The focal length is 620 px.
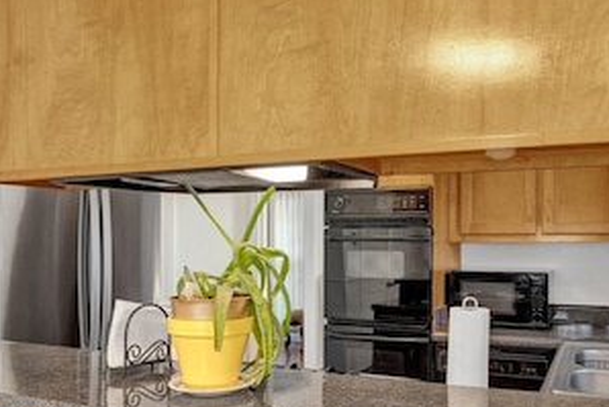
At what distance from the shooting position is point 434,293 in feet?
11.6

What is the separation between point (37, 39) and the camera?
161 centimetres

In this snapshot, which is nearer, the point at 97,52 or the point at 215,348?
the point at 215,348

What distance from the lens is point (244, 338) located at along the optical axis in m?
1.09

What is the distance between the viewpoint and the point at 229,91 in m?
1.31

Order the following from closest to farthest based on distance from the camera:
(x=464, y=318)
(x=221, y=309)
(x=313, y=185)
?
(x=221, y=309) < (x=313, y=185) < (x=464, y=318)

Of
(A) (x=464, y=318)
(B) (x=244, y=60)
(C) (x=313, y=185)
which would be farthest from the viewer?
(A) (x=464, y=318)

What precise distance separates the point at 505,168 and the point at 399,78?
13.6 inches

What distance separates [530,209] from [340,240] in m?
1.11

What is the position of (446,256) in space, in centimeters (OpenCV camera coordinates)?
(87, 32, 367)

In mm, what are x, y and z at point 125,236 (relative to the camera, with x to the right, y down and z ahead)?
(-898, 180, 3355)

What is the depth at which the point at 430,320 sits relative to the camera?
3.45m

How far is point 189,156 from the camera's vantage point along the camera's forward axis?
1358 millimetres

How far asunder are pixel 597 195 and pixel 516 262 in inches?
30.6

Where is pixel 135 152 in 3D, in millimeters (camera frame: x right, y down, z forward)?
(-359, -107, 1439)

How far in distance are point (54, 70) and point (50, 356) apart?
0.66m

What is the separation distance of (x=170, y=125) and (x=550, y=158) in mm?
793

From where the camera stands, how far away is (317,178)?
153cm

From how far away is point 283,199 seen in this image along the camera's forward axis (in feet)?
14.8

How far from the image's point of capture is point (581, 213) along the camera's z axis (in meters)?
3.23

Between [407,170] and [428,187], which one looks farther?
[428,187]

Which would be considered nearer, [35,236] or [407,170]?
[407,170]

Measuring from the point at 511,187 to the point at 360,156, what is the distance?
8.10ft
